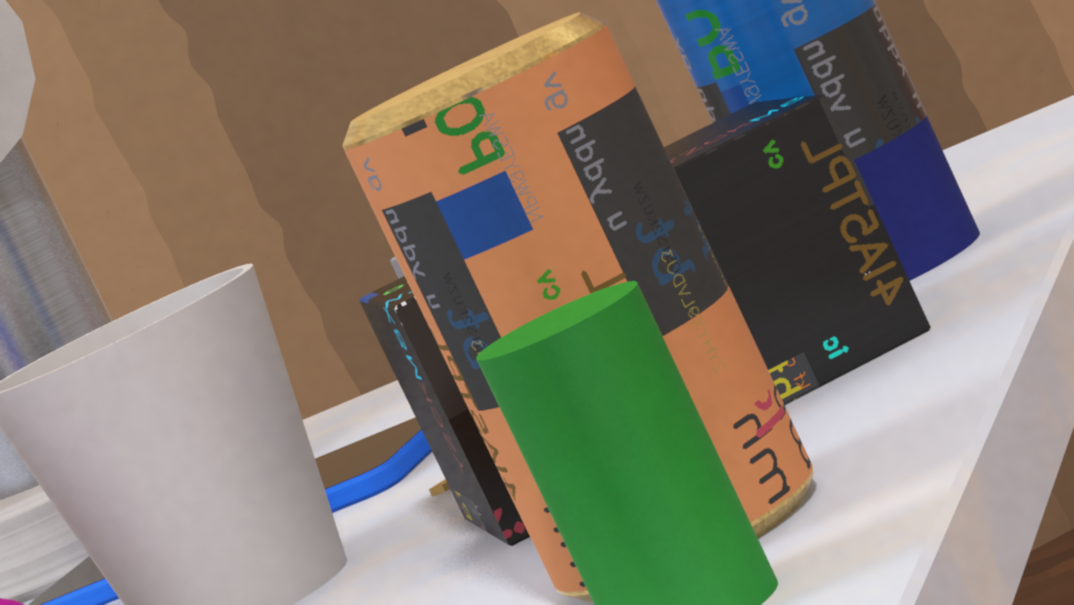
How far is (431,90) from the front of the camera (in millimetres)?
657

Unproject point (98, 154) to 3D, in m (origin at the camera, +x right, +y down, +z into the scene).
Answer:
(-0.487, -0.164, 3.342)

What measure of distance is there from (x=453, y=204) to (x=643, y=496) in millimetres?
88

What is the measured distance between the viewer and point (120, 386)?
829mm

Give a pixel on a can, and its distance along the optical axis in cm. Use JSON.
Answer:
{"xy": [555, 223], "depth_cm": 65.6}

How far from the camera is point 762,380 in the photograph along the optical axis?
68.2cm

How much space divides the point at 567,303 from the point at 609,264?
23 mm

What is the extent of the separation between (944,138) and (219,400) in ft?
9.059

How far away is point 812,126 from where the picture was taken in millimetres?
802

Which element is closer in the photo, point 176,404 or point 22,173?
point 176,404

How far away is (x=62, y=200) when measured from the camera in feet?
10.945

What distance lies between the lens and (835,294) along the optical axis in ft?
2.639

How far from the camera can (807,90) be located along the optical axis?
89.0 cm

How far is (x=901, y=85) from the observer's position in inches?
35.58

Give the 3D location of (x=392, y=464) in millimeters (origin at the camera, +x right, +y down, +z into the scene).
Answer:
(-47, 52, 968)

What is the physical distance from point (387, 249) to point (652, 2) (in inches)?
16.48

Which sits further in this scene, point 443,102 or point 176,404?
point 176,404

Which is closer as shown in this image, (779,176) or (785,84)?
(779,176)
